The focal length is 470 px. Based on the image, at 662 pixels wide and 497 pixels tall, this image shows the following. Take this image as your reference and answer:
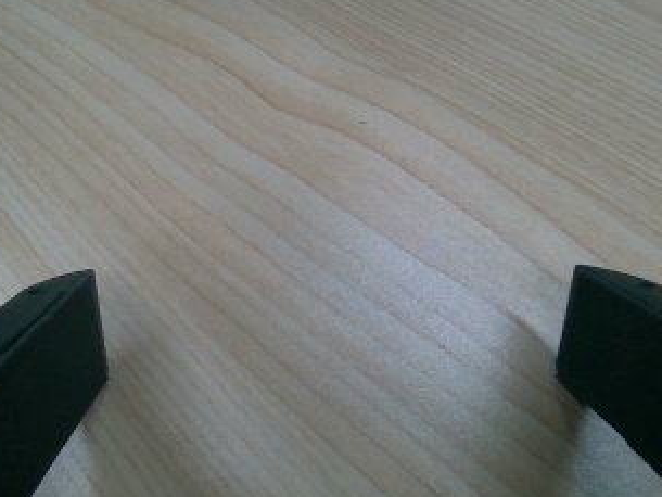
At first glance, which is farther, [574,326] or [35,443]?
[574,326]

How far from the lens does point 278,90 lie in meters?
0.131

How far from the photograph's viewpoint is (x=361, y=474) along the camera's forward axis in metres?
0.088

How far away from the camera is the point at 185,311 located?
0.099 metres

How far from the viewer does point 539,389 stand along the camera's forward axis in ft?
0.324

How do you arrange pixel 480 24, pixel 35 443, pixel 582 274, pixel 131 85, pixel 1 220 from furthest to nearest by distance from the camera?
pixel 480 24 → pixel 131 85 → pixel 1 220 → pixel 582 274 → pixel 35 443

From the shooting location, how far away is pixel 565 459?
93 millimetres

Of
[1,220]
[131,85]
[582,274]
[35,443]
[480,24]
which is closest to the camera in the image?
[35,443]

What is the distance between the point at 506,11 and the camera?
15.3cm

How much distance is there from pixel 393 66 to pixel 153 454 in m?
0.118

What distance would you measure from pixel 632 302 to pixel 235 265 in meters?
0.073

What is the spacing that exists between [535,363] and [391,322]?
3.0 cm

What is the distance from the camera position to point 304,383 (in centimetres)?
9.5

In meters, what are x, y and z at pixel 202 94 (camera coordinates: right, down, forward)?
(-0.036, -0.043, 0.128)

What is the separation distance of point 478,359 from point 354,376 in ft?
0.086

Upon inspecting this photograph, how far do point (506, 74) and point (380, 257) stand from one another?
72 mm

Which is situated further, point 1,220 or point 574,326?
point 1,220

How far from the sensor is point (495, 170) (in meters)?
0.124

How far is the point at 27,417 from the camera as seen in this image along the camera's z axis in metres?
0.058

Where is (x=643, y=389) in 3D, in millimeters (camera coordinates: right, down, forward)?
(44, 20, 71)

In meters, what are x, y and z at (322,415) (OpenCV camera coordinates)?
(-0.002, 0.033, 0.092)

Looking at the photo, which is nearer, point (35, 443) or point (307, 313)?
point (35, 443)

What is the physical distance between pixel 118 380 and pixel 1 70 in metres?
0.101
